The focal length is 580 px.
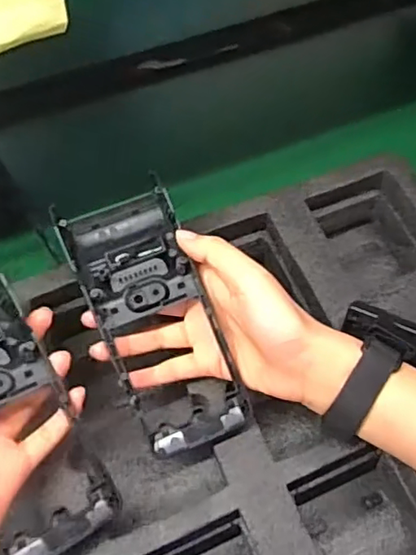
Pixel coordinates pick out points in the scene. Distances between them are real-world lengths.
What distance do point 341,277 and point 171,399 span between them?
16.3 centimetres

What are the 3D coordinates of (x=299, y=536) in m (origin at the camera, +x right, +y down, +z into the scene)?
(0.058, 0.165, 0.347)

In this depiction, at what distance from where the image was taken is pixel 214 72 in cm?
78.5

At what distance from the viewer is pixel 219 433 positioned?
0.376 metres

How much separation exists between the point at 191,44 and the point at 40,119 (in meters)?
0.206

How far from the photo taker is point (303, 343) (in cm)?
33.9

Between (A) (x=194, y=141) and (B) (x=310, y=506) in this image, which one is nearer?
(B) (x=310, y=506)

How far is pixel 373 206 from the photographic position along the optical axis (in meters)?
0.537

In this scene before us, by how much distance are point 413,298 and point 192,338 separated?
18.9cm

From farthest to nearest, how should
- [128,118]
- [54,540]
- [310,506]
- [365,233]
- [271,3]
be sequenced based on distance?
[271,3] → [128,118] → [365,233] → [310,506] → [54,540]

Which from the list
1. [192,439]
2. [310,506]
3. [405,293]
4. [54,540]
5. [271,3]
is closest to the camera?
[54,540]

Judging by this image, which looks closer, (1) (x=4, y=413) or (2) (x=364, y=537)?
(1) (x=4, y=413)

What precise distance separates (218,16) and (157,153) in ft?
0.853

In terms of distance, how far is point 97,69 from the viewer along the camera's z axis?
0.740 m

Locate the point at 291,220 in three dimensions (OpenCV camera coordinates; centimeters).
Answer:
(6.9, -4.5, 47.3)

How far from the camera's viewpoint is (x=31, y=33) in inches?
13.20

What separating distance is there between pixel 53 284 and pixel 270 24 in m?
0.488

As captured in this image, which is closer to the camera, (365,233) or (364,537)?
(364,537)

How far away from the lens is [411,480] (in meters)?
0.370

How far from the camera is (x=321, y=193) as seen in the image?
0.488 m

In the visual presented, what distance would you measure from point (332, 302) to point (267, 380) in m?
0.096

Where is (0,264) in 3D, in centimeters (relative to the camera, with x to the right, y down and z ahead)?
(-19.0, -1.0, 57.3)

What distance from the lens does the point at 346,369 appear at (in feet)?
1.137
